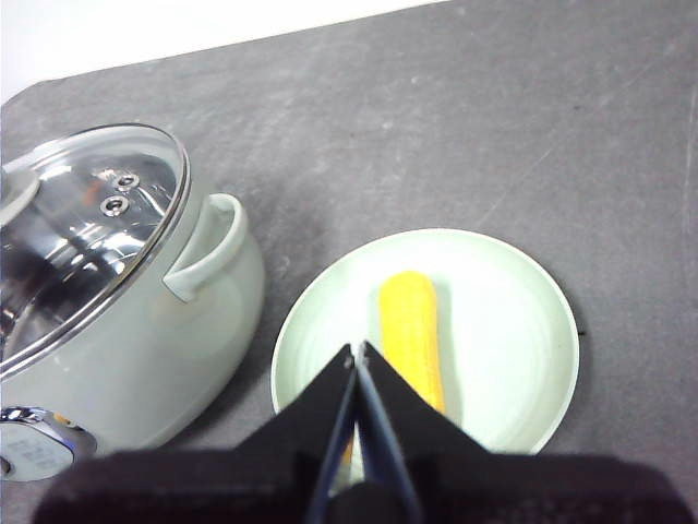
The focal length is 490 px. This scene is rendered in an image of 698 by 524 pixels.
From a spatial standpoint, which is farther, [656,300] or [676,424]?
[656,300]

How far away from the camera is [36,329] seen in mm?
408

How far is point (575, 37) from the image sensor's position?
53.4cm

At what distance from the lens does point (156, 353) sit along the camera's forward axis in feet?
0.97

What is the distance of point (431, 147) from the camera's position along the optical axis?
1.600 ft

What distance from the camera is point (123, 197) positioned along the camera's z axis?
0.43m

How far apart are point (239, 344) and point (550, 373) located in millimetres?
207

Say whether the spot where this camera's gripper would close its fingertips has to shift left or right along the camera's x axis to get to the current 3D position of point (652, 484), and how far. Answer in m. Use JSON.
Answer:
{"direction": "right", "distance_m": 0.033}

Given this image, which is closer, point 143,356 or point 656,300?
point 143,356

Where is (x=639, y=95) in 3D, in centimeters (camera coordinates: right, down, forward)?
(25.4, -14.9, 44.5)

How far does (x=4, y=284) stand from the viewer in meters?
0.41

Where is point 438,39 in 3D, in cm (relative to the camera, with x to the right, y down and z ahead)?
(10.2, -27.7, 62.1)

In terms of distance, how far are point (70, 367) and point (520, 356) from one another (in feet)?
0.87

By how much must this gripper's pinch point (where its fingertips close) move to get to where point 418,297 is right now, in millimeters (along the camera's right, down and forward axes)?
(41, -1, 194)

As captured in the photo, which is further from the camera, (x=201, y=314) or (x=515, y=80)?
(x=515, y=80)

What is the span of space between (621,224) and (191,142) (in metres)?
0.51

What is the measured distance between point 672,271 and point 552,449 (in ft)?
0.48

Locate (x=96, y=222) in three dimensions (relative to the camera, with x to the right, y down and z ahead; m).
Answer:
(-0.230, -0.034, 0.436)

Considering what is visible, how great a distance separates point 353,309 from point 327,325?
0.02 meters

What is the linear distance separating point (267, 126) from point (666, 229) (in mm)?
446

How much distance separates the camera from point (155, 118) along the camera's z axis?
72.1 centimetres

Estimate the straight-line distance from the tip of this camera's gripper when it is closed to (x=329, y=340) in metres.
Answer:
0.24

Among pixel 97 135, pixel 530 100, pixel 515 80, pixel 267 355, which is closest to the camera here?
pixel 267 355

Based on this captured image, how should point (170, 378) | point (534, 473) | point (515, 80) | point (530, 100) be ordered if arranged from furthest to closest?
point (515, 80) → point (530, 100) → point (170, 378) → point (534, 473)

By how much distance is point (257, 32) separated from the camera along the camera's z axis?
79.1 cm

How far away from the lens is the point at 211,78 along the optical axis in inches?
29.68

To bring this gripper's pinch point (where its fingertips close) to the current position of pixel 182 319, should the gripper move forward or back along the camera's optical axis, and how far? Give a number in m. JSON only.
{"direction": "forward", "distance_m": 0.169}
